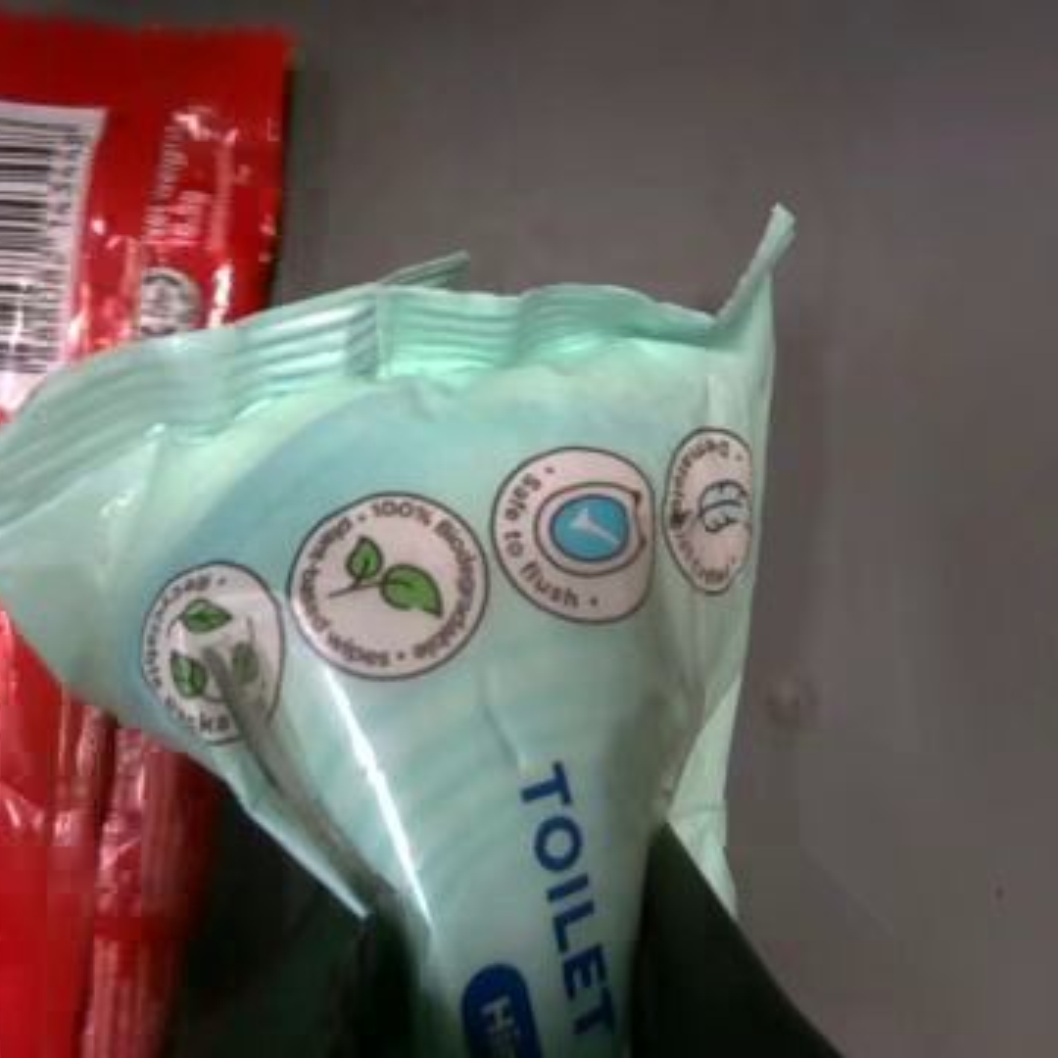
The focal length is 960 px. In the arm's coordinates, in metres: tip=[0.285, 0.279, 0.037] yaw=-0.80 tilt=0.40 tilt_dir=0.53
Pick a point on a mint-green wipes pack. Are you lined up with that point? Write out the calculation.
Mint-green wipes pack: at (456, 648)
Where the gripper would land: (510, 867)
Gap right in the picture ≈ -0.006 m
Gap up in the picture ≈ 0.024 m
Picture right, in the arm's axes = (cos(yaw), sin(yaw)) = (cos(-0.80), sin(-0.80)) = (0.697, -0.717)
Picture up, in the arm's axes = (-sin(yaw), cos(yaw)) = (0.717, 0.697)
Move = gap right × picture right + gap up × picture up = -0.006 × (0.697, -0.717) + 0.024 × (0.717, 0.697) = (0.013, 0.021) m
Target = tip + move = (0.285, 0.279) + (0.013, 0.021) = (0.298, 0.300) m
Length of the move = √(0.013² + 0.021²) = 0.025 m
Lined up (within 0.02 m)? 0.025 ≥ 0.02, so no
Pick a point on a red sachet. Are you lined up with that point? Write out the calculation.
Red sachet: at (19, 753)
Where the gripper would land: (510, 867)
Gap right in the picture ≈ -0.055 m
Gap up in the picture ≈ 0.007 m
Picture right, in the arm's axes = (cos(yaw), sin(yaw)) = (cos(-0.80), sin(-0.80)) = (0.697, -0.717)
Picture up, in the arm's axes = (-sin(yaw), cos(yaw)) = (0.717, 0.697)
Move = gap right × picture right + gap up × picture up = -0.055 × (0.697, -0.717) + 0.007 × (0.717, 0.697) = (-0.033, 0.044) m
Target = tip + move = (0.285, 0.279) + (-0.033, 0.044) = (0.252, 0.323) m
Length of the move = √((-0.033)² + 0.044²) = 0.055 m
Lined up (within 0.02 m)? 0.055 ≥ 0.02, so no
